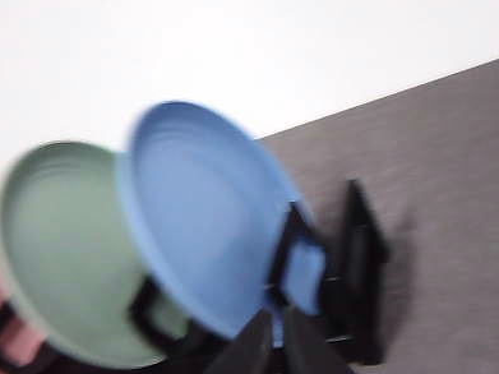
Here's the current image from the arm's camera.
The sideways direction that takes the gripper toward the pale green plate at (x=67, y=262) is left.
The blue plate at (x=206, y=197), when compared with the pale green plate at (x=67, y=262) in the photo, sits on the right.
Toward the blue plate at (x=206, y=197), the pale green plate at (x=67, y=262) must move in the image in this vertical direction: up.
